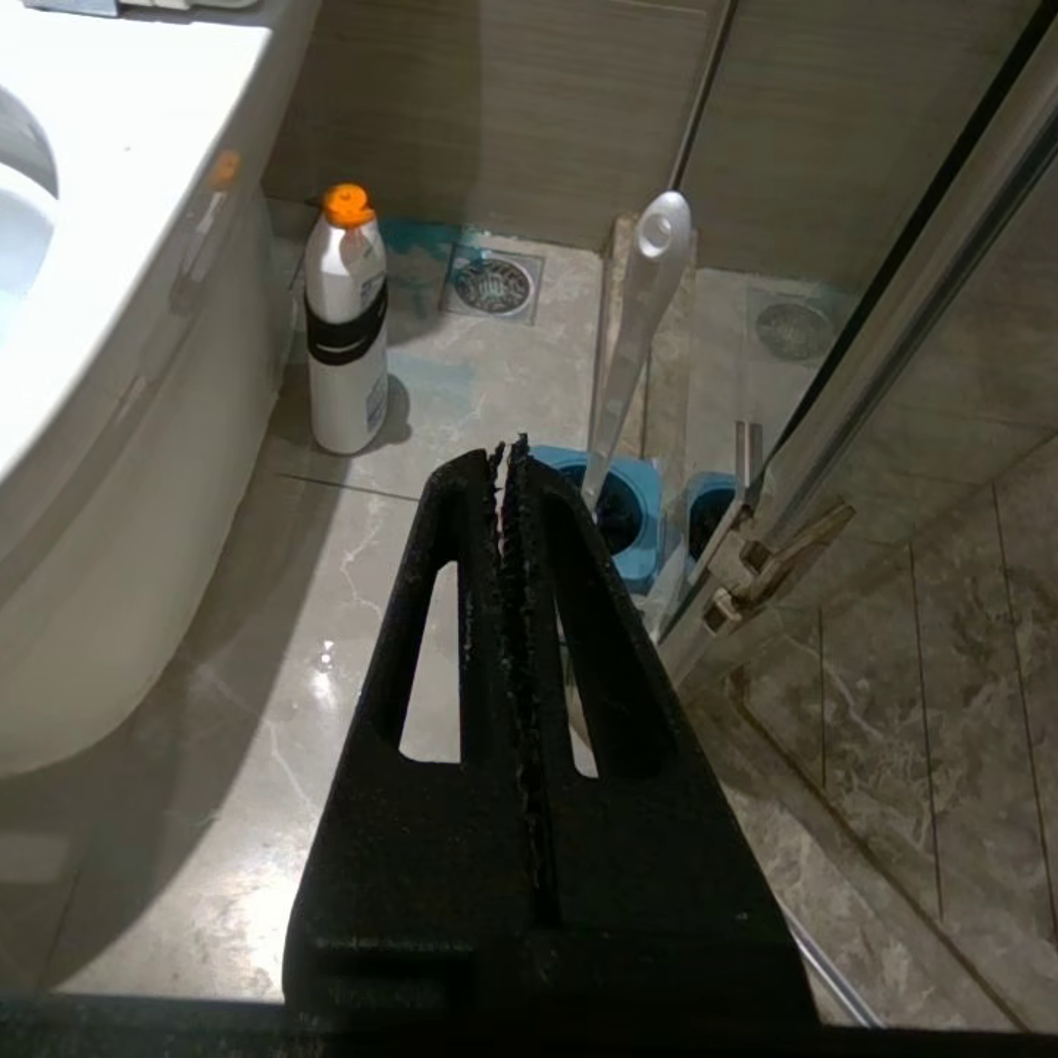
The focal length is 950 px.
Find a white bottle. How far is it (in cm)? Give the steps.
Pixel: (343, 244)
Edge pixels: (307, 320), (384, 317)
Size in pixels = sqrt((384 - 307)**2 + (320 - 317)**2) = 77 px
Actual size ~ 6.1 cm
Distance = focal length * actual size / size in pixels = 950 * 6.1 / 77 = 75.3 cm
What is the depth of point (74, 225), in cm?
46.5
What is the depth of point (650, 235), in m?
0.435
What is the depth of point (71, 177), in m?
0.483
